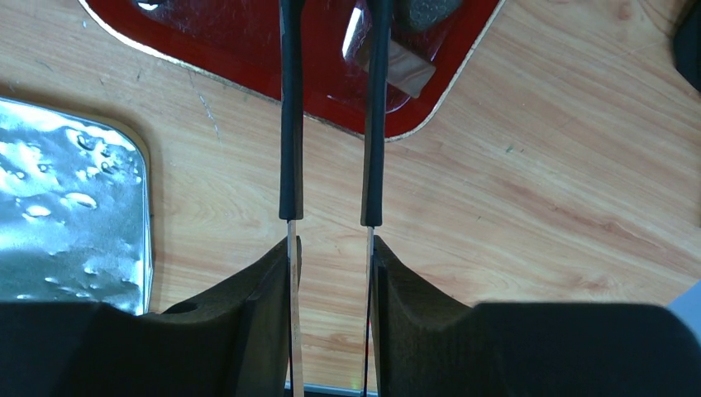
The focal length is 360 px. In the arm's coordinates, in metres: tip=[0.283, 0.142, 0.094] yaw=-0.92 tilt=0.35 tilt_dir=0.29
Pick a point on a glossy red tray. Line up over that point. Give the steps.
Glossy red tray: pixel (215, 36)
Going straight down, the gripper lands at: (321, 164)
Gap right in the image ≈ -0.048 m
Gap up in the image ≈ 0.073 m
Image right, in the arm's axes = (cos(yaw), sin(yaw)) = (cos(-0.92), sin(-0.92)) = (0.606, -0.796)
Image up, in the arm's axes = (-sin(yaw), cos(yaw)) = (0.796, 0.606)
Move = gap right × image right + gap up × image up = -0.048 × (0.606, -0.796) + 0.073 × (0.796, 0.606) = (0.029, 0.082) m
New position = tip + move = (0.283, 0.142) + (0.029, 0.082) = (0.312, 0.224) m
Length of the move = √(0.029² + 0.082²) = 0.087 m
Lined up to begin with (within 0.02 m)? 0.087 ≥ 0.02, so no
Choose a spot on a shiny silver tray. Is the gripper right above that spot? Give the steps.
Shiny silver tray: pixel (73, 165)
Going straight down, the gripper lands at: (321, 164)
Gap right in the image ≈ -0.136 m
Gap up in the image ≈ 0.009 m
Image right, in the arm's axes = (cos(yaw), sin(yaw)) = (cos(-0.92), sin(-0.92)) = (0.606, -0.796)
Image up, in the arm's axes = (-sin(yaw), cos(yaw)) = (0.796, 0.606)
Move = gap right × image right + gap up × image up = -0.136 × (0.606, -0.796) + 0.009 × (0.796, 0.606) = (-0.075, 0.114) m
New position = tip + move = (0.283, 0.142) + (-0.075, 0.114) = (0.208, 0.256) m
Length of the move = √((-0.075)² + 0.114²) = 0.136 m
Lined up (within 0.02 m)? 0.136 ≥ 0.02, so no
